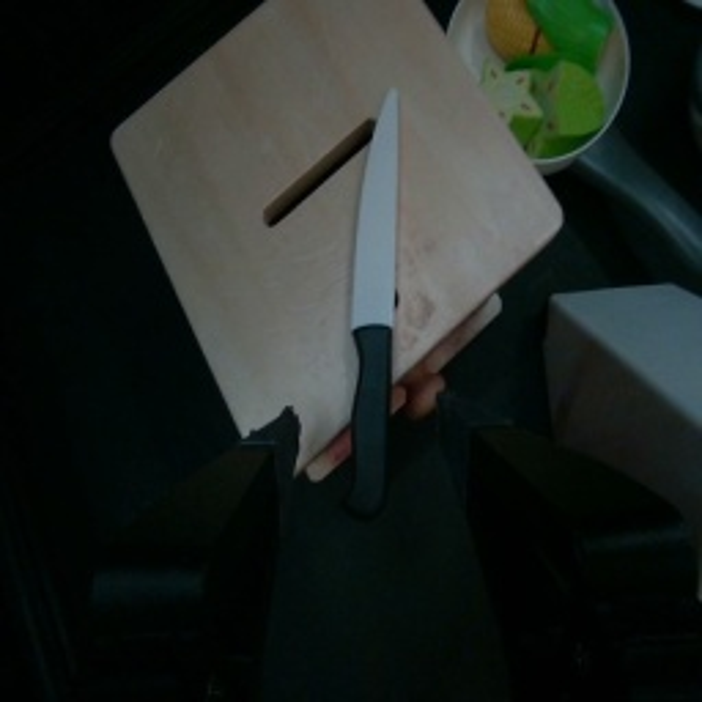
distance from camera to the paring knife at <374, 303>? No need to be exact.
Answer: 17 centimetres.
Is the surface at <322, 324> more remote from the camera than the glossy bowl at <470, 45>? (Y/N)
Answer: N.
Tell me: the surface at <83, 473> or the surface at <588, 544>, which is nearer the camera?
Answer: The surface at <588, 544>.
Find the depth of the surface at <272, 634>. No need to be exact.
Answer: 26 centimetres.
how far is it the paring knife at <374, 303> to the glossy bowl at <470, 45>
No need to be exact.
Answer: 23 centimetres.
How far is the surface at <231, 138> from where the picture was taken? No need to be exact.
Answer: 20 centimetres.
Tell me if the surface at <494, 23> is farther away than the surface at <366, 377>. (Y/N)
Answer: Y.
